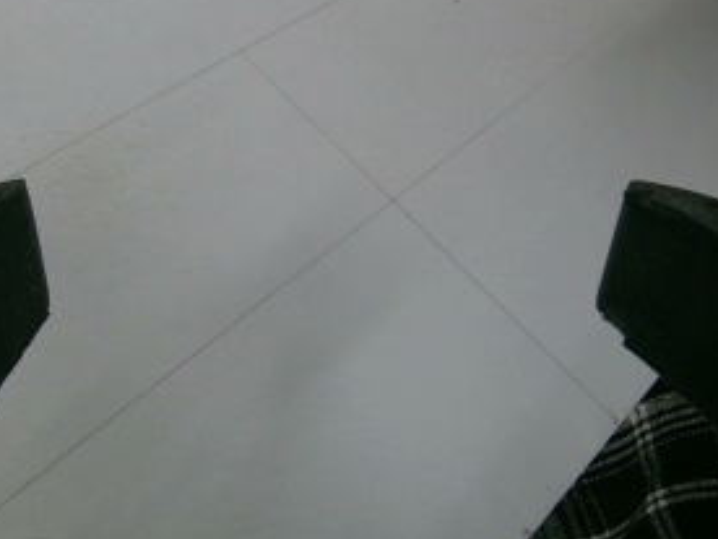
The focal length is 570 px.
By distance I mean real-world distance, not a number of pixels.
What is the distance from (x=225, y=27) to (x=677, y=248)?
21.0cm

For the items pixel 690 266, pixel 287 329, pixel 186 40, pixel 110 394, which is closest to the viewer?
pixel 690 266

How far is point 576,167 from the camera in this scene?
246mm

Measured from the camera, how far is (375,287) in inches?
7.98

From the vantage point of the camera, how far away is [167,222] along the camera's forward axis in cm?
19.5

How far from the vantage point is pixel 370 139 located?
229 mm

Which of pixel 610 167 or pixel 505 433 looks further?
pixel 610 167

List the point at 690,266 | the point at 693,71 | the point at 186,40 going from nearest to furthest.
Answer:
1. the point at 690,266
2. the point at 186,40
3. the point at 693,71

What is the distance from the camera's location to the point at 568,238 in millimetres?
230

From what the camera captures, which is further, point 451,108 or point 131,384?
point 451,108

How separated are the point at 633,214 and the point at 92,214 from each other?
167 mm

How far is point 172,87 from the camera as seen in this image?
21.9 cm

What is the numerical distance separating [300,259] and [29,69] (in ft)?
0.44

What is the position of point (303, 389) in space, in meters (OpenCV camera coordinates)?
(-0.018, 0.038, 0.182)

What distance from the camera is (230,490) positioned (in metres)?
0.16

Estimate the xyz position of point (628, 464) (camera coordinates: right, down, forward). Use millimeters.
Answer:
(86, 63, 195)

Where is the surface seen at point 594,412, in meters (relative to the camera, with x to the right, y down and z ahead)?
(0.078, 0.048, 0.201)

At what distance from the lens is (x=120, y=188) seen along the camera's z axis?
196 mm

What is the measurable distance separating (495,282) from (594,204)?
6.0 centimetres

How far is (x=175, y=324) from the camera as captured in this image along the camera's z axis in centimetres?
18.1

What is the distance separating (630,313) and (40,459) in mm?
155

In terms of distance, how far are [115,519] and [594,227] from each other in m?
0.20

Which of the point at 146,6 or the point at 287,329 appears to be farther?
the point at 146,6
